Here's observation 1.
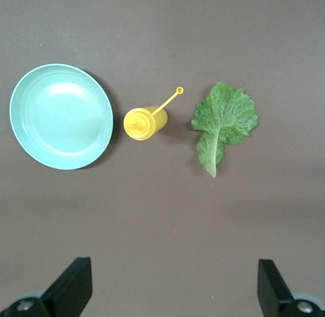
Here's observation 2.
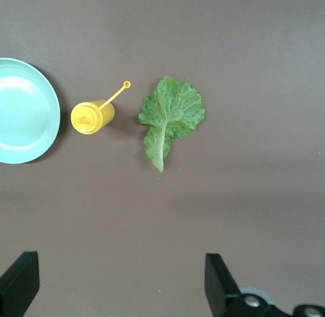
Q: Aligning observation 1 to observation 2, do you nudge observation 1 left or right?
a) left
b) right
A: a
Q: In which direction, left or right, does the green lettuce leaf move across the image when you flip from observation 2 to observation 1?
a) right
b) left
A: a
